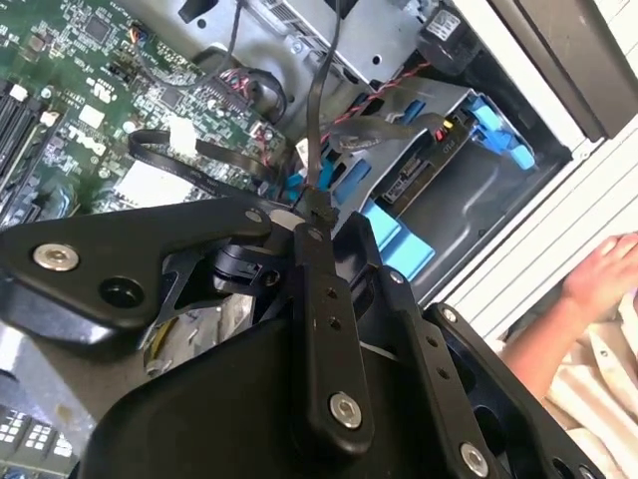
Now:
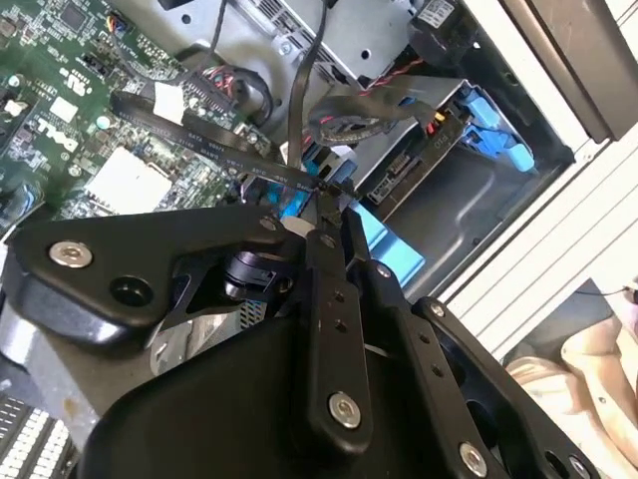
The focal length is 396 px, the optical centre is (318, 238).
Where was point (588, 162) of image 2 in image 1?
[585, 159]
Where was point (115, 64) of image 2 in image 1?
[137, 71]
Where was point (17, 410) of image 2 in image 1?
hidden
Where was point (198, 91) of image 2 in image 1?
[216, 93]
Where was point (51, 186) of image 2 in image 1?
[82, 188]
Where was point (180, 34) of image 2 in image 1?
[197, 38]
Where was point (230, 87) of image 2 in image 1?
[246, 88]
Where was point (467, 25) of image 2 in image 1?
[471, 38]
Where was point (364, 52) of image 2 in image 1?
[375, 57]
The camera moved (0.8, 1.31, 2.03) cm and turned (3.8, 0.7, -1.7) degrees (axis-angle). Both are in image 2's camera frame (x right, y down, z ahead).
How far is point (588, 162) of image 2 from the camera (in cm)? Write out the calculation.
Same point in image 1: (585, 159)
Lens distortion: small
Corrected for the turn = (585, 159) rotated by (-3.8, -0.7, 1.7) degrees = (577, 194)
Disparity in y = 194 - 162 = 32 px
Pixels from centre = 194 - 238 = -44 px
Depth = (focal length * move down - pixels from centre * move ahead) / disparity = (396 * 1.31 - (-44) * 2.03) / 32 = (518.76 - (-89.32)) / 32 = 608.08 / 32 = 19.0 cm
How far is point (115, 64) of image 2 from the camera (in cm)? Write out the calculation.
Same point in image 1: (137, 71)
Lens distortion: small
Corrected for the turn = (137, 71) rotated by (-3.8, -0.7, 1.7) degrees = (140, 95)
Disparity in y = 95 - 64 = 31 px
Pixels from centre = 95 - 238 = -143 px
Depth = (focal length * move down - pixels from centre * move ahead) / disparity = (396 * 1.31 - (-143) * 2.03) / 31 = (518.76 - (-290.29)) / 31 = 809.05 / 31 = 26.1 cm
